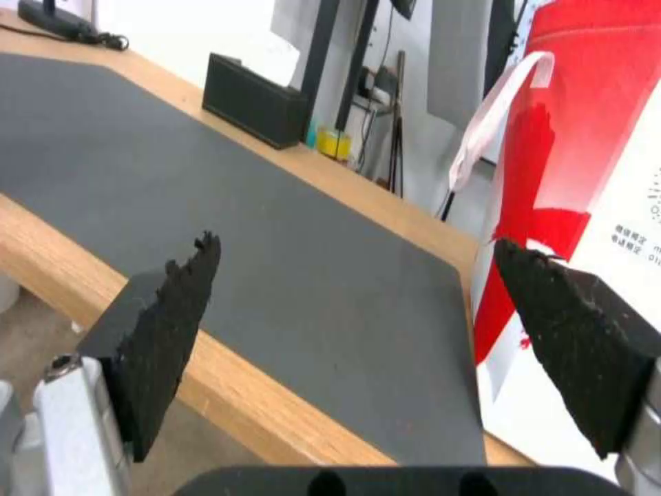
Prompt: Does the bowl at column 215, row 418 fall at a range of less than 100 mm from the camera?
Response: I can't tell, because I don't see any bowl.

Prompt: Is the bag at column 591, row 151 more distant from the camera than 600 mm?
Response: No

Prompt: What depth does the camera see the mat at column 276, row 262 at? Answer in mm.
Response: 408 mm

